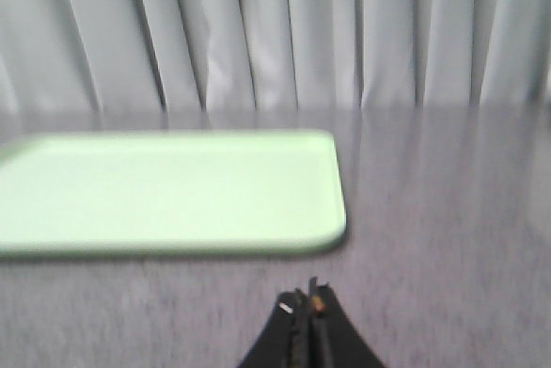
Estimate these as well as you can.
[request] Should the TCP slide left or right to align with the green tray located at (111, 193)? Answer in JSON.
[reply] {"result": "left"}
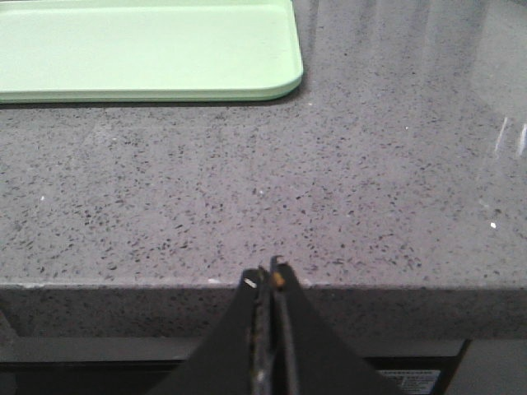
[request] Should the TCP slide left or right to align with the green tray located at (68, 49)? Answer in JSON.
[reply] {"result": "left"}
